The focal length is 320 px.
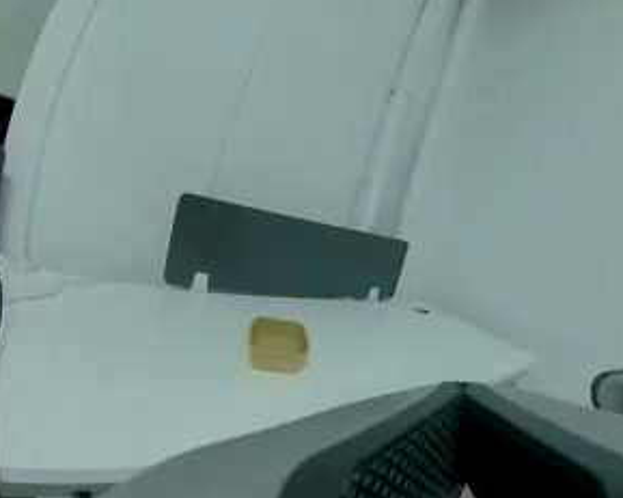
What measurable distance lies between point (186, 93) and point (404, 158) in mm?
824

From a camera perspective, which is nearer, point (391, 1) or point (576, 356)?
point (576, 356)

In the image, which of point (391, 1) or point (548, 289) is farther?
point (391, 1)

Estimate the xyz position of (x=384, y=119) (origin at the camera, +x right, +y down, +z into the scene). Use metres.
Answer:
(0.249, -0.487, 1.159)

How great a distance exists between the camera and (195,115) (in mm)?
935

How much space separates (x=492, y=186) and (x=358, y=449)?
4.381 ft

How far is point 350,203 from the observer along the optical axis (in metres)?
1.235

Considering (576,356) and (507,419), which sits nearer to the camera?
(507,419)

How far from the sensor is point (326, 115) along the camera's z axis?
110.4cm

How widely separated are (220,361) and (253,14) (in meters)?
0.932

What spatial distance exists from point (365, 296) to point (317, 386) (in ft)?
2.046

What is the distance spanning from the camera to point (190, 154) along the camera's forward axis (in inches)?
37.75

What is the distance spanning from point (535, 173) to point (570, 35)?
0.679 meters

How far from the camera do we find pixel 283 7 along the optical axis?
932 millimetres

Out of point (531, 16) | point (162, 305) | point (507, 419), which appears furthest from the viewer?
point (531, 16)

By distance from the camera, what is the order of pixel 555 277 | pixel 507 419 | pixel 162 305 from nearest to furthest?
pixel 507 419
pixel 162 305
pixel 555 277

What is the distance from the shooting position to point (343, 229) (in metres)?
1.096

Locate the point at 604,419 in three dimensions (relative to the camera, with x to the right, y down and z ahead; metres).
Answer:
(0.069, 0.048, 0.056)

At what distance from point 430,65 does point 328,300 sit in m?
1.059

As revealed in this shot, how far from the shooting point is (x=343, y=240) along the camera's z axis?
110.8 cm

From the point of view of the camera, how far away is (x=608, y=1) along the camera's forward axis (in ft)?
2.445

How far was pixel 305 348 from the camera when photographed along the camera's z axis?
0.723 metres

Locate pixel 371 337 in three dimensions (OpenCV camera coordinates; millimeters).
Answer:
(158, 251, 911)
